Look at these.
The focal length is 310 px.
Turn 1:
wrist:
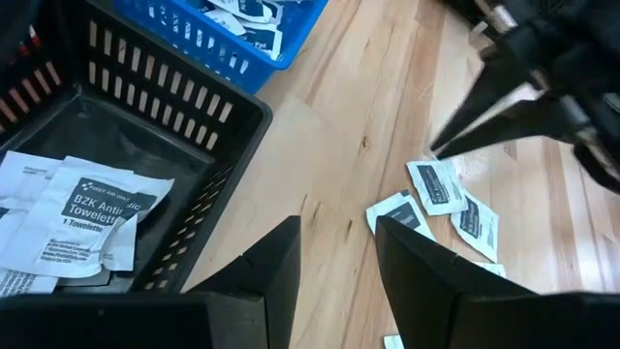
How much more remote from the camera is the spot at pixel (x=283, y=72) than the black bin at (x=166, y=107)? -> 7.8 cm.
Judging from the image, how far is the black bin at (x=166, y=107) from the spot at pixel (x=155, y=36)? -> 3.7 cm.
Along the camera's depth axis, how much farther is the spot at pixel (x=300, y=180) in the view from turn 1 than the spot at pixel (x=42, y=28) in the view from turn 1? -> 7.7 cm.
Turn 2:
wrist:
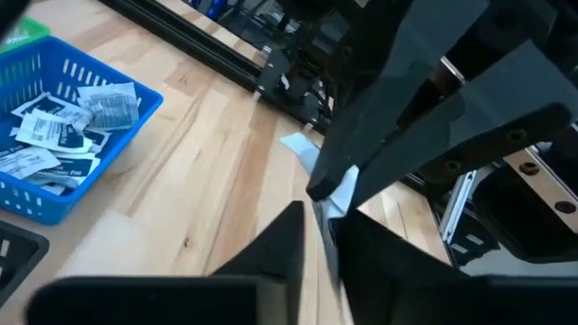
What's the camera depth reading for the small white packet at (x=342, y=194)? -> 7.7 cm.
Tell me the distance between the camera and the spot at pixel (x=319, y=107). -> 57.6 cm.
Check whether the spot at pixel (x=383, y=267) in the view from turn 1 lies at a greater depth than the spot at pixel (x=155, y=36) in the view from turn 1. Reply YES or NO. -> NO.
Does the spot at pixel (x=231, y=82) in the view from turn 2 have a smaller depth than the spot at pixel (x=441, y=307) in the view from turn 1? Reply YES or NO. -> NO.
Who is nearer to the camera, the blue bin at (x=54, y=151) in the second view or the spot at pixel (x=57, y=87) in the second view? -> The blue bin at (x=54, y=151) in the second view.
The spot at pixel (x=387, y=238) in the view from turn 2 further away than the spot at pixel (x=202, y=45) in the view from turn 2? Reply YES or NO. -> NO.
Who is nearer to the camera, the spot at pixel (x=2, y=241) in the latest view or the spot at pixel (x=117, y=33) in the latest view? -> The spot at pixel (x=2, y=241) in the latest view.
